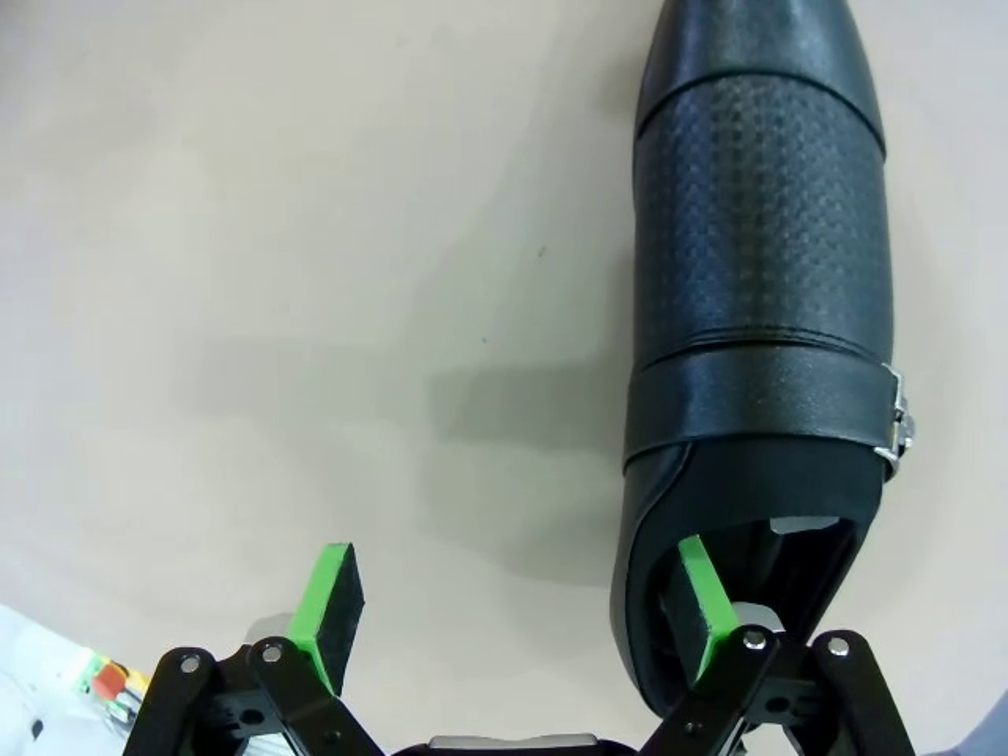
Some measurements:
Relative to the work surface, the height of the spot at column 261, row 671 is 0.148 m.
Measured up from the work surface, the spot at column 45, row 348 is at 0.000 m.
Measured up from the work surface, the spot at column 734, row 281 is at 0.069 m.
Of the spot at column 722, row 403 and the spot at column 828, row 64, the spot at column 828, row 64 is lower.
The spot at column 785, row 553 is 0.083 m above the work surface.
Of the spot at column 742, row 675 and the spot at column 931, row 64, the spot at column 931, row 64 is lower.
